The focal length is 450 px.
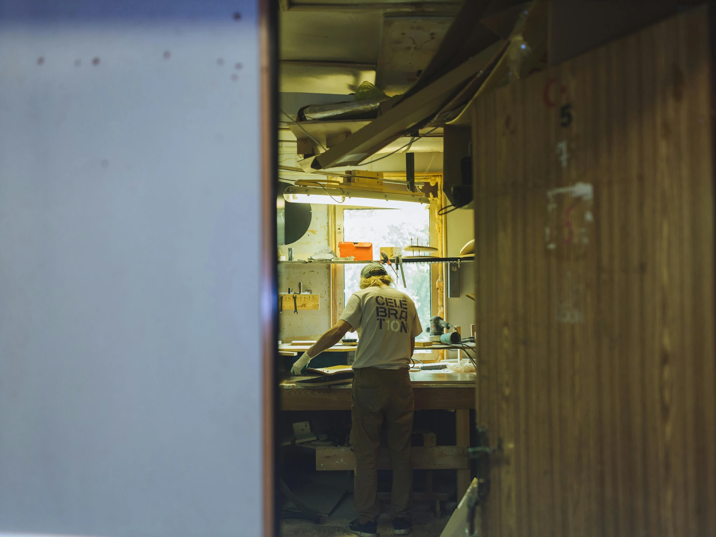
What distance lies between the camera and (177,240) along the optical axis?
1.12 metres

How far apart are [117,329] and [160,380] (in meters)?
0.17

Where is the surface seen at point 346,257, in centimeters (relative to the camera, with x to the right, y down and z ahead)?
(-13, -12, 508)

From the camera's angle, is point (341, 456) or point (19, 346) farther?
point (341, 456)

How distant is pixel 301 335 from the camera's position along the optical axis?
5411 mm

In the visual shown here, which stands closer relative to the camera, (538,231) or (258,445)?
(258,445)

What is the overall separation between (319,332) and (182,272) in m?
4.40

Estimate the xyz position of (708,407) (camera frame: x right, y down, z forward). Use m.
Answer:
(0.81, 0.32, 1.03)

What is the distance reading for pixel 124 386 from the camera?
3.72ft

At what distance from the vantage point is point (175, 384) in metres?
1.12

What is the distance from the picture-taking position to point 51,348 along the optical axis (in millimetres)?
1145

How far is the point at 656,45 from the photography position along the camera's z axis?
1094 mm

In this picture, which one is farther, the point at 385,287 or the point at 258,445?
the point at 385,287

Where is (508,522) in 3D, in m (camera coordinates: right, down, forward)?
(0.48, 0.81, 1.43)

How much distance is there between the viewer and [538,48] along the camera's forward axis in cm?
158

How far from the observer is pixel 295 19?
8.08 ft

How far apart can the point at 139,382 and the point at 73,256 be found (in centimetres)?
36

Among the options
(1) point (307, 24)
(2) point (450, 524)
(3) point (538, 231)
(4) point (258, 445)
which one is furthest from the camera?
(1) point (307, 24)

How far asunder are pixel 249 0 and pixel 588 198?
1024mm

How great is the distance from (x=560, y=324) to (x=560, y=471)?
0.42 metres

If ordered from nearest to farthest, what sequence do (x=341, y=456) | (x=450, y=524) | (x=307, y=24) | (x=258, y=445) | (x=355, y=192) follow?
1. (x=258, y=445)
2. (x=450, y=524)
3. (x=307, y=24)
4. (x=341, y=456)
5. (x=355, y=192)

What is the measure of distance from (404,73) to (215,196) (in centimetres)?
224

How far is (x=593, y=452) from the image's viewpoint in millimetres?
1222
